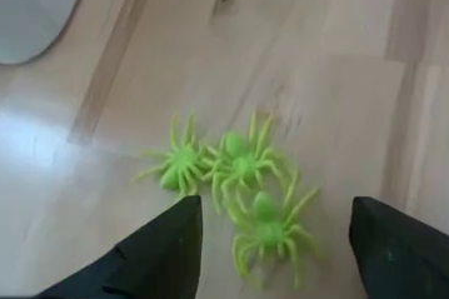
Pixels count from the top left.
Query: Would you say the lime-green spider at pixel (181, 167) is left or right of the gripper? Tell me briefly.
Result: Left, judging by the image.
Query: What is the Euclidean distance from the gripper fingertips to the green spider at pixel (245, 158)? Tell me briefly.
Result: 1.9 cm from the fingertips.
Query: What advance is still needed to bring the fingertips level with the lime-green spider at pixel (181, 167)? Tell me briefly.
Result: 1.7 cm in the pointing direction.
Query: Tell me whether the lime-green spider at pixel (181, 167) is above or below the gripper axis in the wrist view, and how far. Tell me briefly.
Result: A correction of 0.6 cm up.
